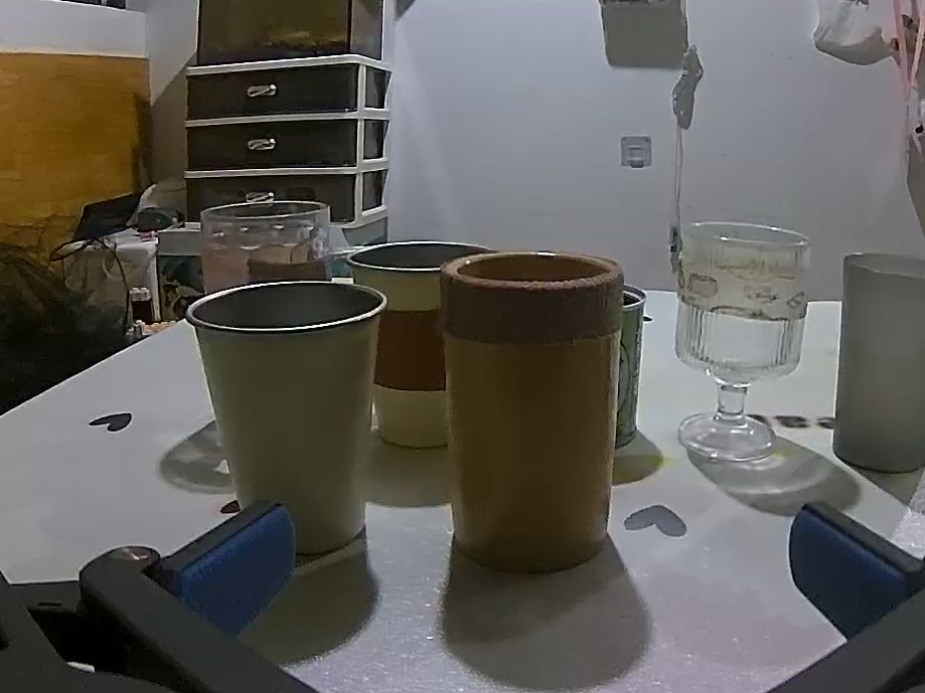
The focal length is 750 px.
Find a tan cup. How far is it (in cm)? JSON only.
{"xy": [529, 322], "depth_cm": 26.5}
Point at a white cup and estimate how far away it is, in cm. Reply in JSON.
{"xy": [289, 354], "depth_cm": 26.5}
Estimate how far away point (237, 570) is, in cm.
10.8
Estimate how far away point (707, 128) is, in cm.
130.2
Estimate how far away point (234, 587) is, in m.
0.11
